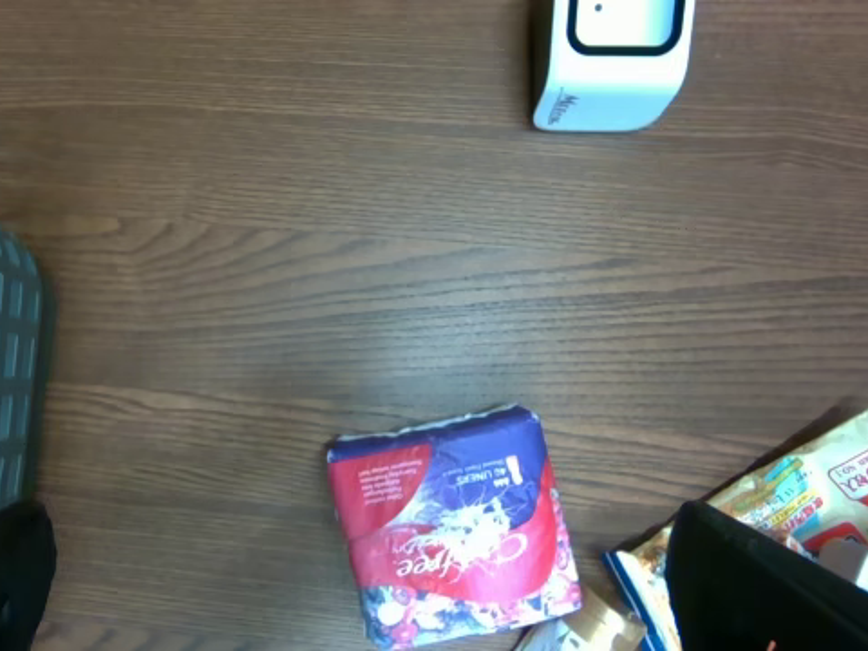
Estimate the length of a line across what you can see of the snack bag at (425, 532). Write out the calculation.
Physical size ≈ 12.7 cm
Opposite edges: (350, 548), (557, 505)
Apparent size = sqrt((557 - 350)^2 + (548 - 505)^2) = 211 px
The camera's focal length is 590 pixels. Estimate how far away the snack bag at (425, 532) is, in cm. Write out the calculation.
Distance from the camera = focal length * physical size / apparent size = 590 * 12.7 / 211 = 35.5 cm
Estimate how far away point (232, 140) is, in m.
0.441
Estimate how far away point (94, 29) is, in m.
0.455
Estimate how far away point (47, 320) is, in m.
0.412
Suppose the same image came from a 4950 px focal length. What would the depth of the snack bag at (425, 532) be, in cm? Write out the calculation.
Distance from the camera = focal length * physical size / apparent size = 4950 * 12.7 / 211 = 297.9 cm
